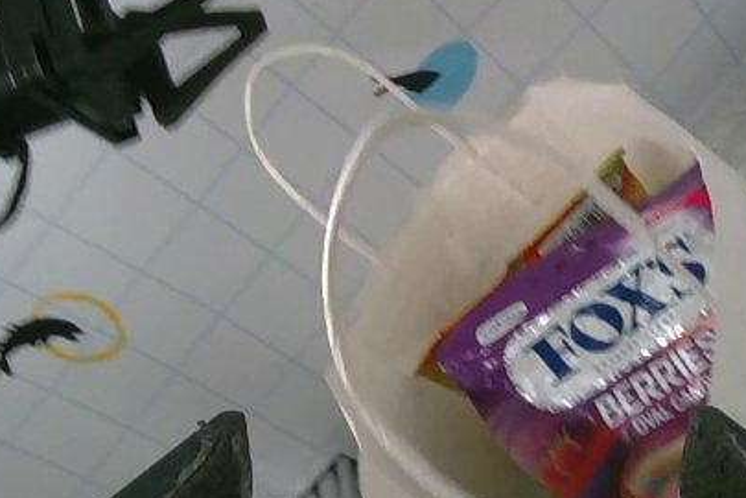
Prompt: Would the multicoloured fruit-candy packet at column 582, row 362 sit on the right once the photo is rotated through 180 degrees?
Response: no

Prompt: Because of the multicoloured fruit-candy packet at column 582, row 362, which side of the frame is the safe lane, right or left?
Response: left

